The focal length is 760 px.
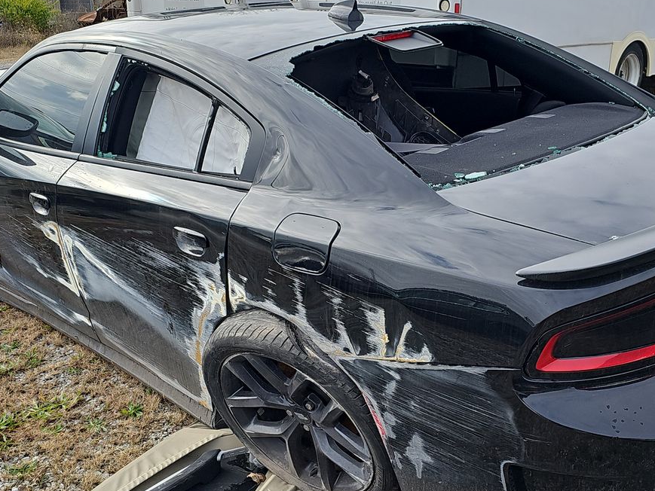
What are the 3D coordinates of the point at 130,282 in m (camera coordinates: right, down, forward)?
(-0.72, 0.14, 2.83)

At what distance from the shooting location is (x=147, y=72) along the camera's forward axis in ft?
9.36

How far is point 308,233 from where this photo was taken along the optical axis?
212 cm

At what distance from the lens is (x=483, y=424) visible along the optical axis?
176 centimetres

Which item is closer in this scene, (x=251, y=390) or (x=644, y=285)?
(x=644, y=285)

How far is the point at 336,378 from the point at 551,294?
707mm

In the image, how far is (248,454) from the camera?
110 inches

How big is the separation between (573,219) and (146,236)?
1465 mm

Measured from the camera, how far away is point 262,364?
242 cm

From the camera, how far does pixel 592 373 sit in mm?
1688

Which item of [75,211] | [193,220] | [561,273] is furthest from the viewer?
[75,211]

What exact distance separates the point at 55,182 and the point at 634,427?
2.37m

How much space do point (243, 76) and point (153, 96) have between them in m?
0.47

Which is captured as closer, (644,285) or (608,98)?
(644,285)

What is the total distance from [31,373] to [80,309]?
576mm

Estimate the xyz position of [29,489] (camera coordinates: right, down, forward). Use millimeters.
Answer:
(-1070, 880, 2754)

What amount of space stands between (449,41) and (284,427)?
5.95ft

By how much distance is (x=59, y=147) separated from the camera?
3187mm

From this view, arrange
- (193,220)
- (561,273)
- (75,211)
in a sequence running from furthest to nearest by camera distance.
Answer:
1. (75,211)
2. (193,220)
3. (561,273)

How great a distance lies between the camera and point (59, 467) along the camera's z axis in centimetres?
287

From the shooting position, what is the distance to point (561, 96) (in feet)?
10.9

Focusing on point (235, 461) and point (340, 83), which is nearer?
point (235, 461)

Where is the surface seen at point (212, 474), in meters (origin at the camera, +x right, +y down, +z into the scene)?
(-0.42, 0.83, 2.73)
